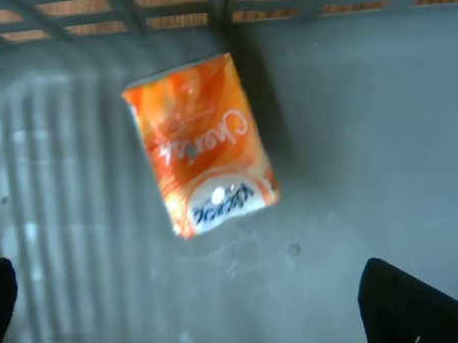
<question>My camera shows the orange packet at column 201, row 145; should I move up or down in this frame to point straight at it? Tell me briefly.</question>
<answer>Should be up.</answer>
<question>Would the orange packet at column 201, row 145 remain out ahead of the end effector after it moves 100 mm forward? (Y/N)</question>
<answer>N</answer>
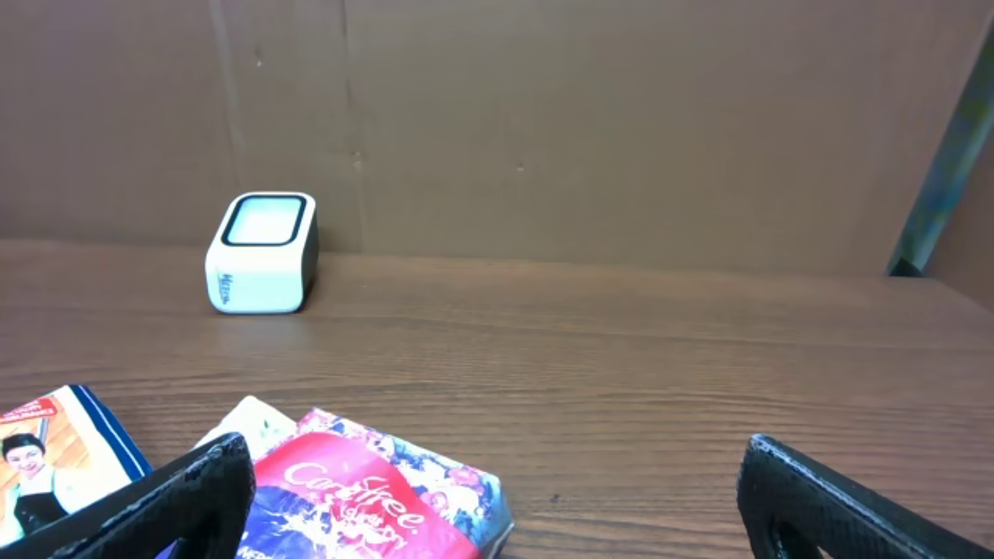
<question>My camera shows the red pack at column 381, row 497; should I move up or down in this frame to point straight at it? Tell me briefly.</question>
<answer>Should be down.</answer>
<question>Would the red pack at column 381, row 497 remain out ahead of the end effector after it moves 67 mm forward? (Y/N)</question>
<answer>Y</answer>
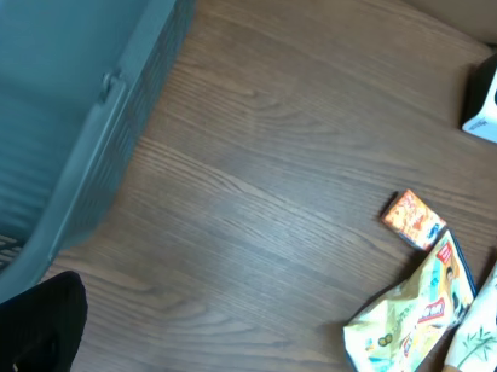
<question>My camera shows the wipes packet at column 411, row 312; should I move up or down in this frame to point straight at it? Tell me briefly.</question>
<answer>Should be down.</answer>
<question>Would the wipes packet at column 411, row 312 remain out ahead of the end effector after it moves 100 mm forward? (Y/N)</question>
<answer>Y</answer>
